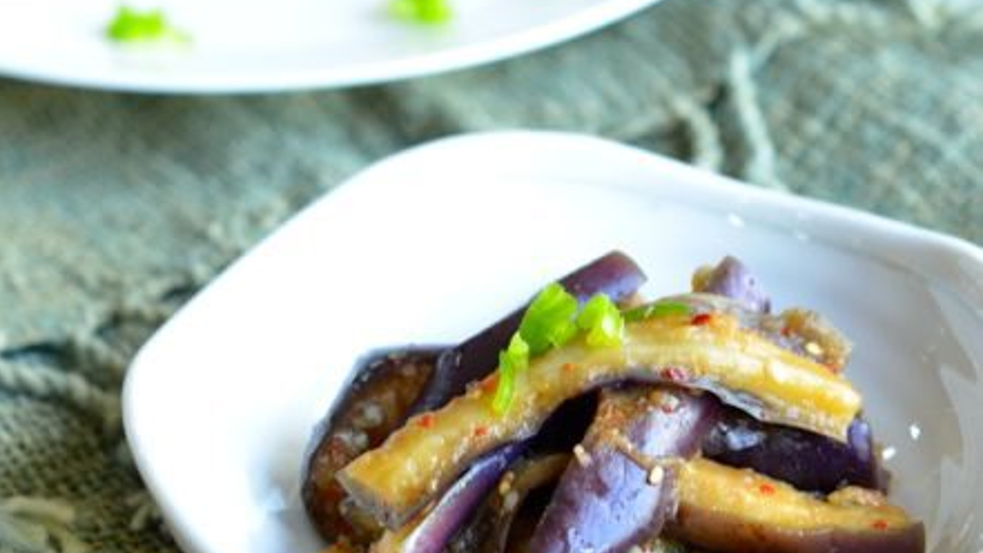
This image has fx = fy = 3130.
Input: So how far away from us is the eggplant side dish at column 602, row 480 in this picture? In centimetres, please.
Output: 44.7 centimetres
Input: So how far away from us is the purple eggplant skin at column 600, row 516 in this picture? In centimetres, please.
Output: 44.5 centimetres
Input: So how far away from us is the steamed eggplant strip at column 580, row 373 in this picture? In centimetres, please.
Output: 46.3 centimetres
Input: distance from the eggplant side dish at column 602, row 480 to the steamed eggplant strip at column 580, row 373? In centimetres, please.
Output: 2.2 centimetres
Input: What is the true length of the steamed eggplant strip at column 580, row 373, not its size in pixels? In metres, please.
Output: 0.073 metres
